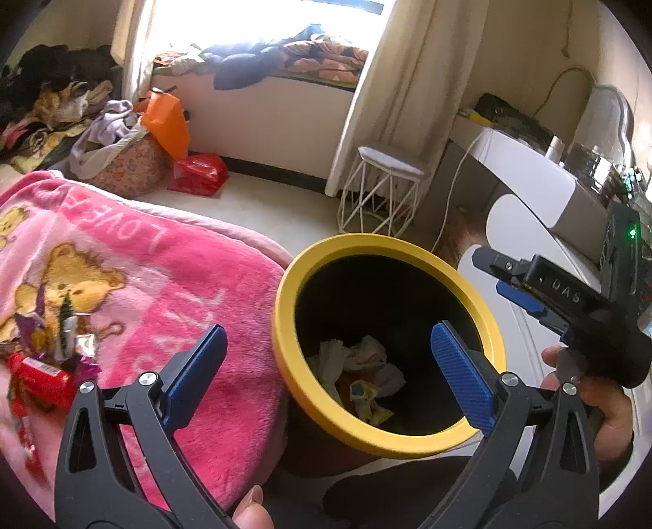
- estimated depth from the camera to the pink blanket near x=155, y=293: 21.5 cm.
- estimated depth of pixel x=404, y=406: 34.8 cm.
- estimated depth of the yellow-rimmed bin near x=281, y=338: 18.5 cm.
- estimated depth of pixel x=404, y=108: 102.1 cm.
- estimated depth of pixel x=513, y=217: 53.6 cm.
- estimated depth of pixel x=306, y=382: 16.4 cm.
